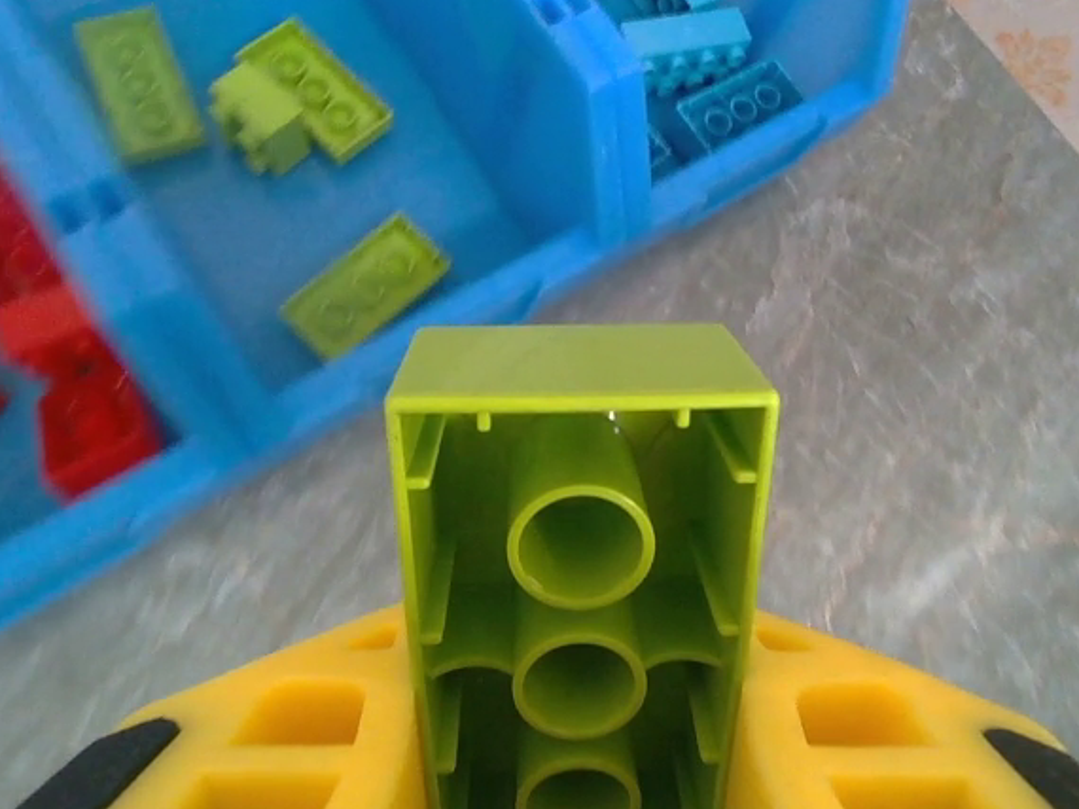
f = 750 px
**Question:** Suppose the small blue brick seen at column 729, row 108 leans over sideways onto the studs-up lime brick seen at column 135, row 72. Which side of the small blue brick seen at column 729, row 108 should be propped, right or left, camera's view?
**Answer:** Left

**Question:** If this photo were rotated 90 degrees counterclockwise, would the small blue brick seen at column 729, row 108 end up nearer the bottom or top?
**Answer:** Top

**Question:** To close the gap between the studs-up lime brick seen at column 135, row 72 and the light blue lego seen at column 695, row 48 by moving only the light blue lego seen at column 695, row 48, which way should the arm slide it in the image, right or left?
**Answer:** Left

